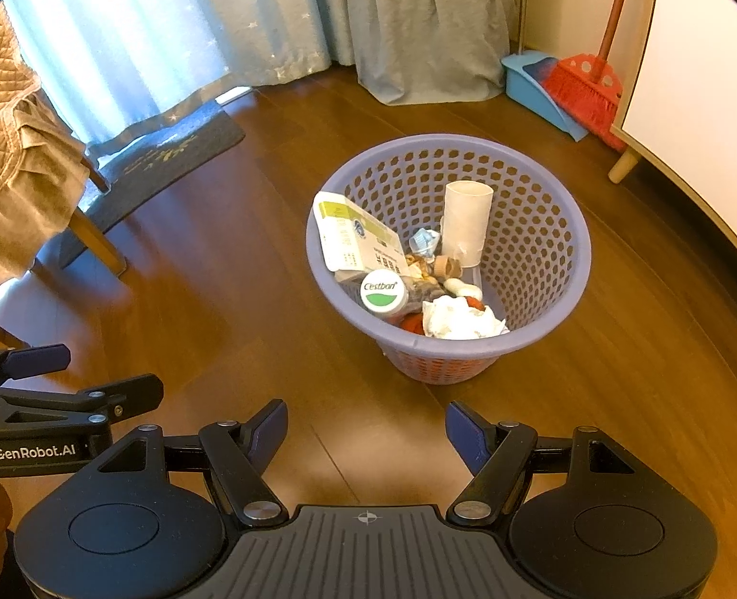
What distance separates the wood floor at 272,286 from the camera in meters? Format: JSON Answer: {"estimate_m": 0.531}
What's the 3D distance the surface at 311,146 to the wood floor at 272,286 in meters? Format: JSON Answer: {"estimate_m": 0.354}
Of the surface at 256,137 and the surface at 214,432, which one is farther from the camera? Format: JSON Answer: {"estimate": "surface at 256,137"}
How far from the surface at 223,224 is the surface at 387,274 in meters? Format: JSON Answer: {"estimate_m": 0.470}
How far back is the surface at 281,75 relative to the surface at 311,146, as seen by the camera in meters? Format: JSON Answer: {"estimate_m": 0.120}
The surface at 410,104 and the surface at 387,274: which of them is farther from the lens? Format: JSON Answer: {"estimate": "surface at 410,104"}
